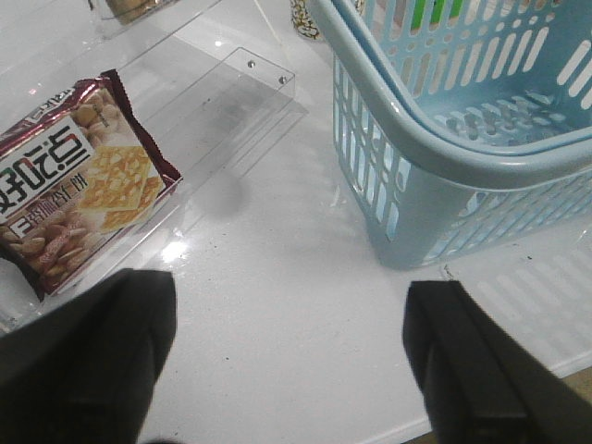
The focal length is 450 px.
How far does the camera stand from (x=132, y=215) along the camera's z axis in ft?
1.272

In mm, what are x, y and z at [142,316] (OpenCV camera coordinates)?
(-31, 23, 92)

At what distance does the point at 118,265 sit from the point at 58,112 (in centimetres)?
13.7

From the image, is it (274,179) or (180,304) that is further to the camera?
(274,179)

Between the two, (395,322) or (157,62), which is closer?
(395,322)

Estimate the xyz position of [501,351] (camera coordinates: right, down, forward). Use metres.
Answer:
(0.037, 0.027, 0.082)

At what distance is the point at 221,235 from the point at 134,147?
0.107 meters

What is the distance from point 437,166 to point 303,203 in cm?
21.1

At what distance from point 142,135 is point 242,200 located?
10.9 centimetres

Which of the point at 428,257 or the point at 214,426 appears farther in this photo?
the point at 428,257

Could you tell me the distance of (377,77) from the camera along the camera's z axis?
0.846ft

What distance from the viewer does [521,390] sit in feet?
0.238

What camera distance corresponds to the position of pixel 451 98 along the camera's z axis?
0.494 m

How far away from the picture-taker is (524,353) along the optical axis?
0.268 feet

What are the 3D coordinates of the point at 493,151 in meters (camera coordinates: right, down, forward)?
(0.098, -0.025, 0.228)

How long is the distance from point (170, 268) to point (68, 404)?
1.086ft

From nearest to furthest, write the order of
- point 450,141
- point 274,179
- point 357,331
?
point 450,141 < point 357,331 < point 274,179

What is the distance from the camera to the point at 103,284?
99 mm

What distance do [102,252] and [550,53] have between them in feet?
1.577

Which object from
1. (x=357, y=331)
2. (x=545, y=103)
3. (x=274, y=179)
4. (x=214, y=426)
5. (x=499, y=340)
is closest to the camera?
(x=499, y=340)

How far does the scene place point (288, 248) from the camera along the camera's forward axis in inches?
15.97

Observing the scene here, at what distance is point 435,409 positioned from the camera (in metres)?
0.086

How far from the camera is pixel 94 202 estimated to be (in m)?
0.353
